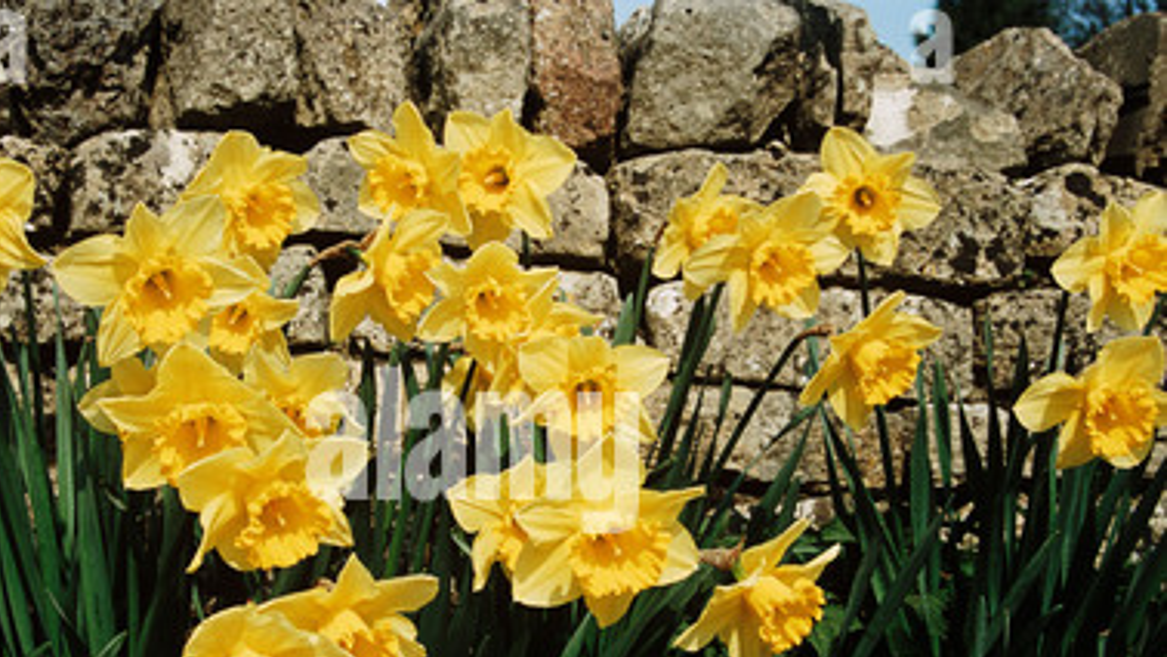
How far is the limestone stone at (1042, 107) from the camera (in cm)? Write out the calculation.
Opposite edges: (985, 40), (1099, 164)
Actual span ≈ 15.3 cm
Span in the image = √((1099 - 985)² + (164 - 40)²) = 168 px
Focal length ≈ 1530 px
Depth = focal length × actual span / span in the image = 1530 × 15.3 / 168 = 139.3 cm
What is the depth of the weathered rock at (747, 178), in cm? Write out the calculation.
Opposite edges: (613, 251), (816, 154)
Actual span ≈ 18.4 cm
Span in the image = √((816 - 613)² + (251 - 154)²) = 225 px
Depth = focal length × actual span / span in the image = 1530 × 18.4 / 225 = 125.1 cm
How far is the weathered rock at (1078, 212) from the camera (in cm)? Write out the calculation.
Opposite edges: (1028, 257), (1148, 183)
Actual span ≈ 12.3 cm
Span in the image = √((1148 - 1028)² + (257 - 183)²) = 141 px
Depth = focal length × actual span / span in the image = 1530 × 12.3 / 141 = 133.5 cm
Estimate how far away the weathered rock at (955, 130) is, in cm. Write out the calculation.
Opposite edges: (869, 111), (1025, 144)
Actual span ≈ 14.4 cm
Span in the image = √((1025 - 869)² + (144 - 111)²) = 159 px
Depth = focal length × actual span / span in the image = 1530 × 14.4 / 159 = 138.6 cm
